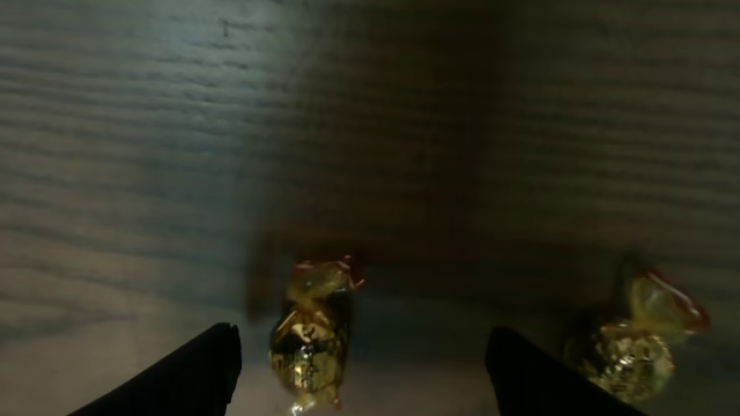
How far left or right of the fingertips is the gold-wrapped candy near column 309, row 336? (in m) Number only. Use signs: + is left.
0.014

